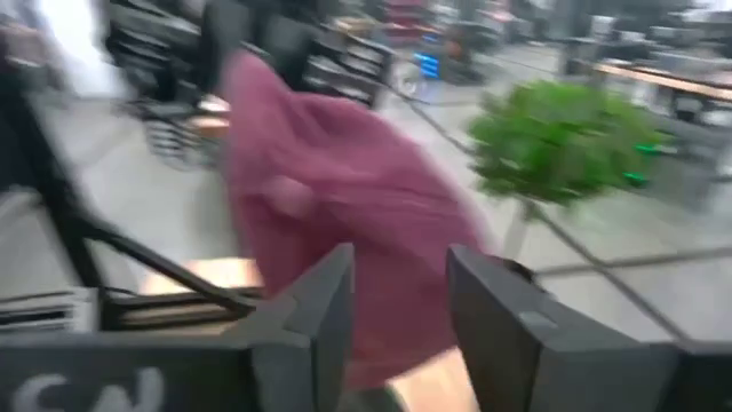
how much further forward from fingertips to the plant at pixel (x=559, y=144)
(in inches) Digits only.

12.4

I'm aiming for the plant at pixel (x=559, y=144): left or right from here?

right

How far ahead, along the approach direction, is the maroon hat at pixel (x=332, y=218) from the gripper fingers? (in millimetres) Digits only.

51

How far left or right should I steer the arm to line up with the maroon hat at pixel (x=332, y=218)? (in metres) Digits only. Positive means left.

+0.024

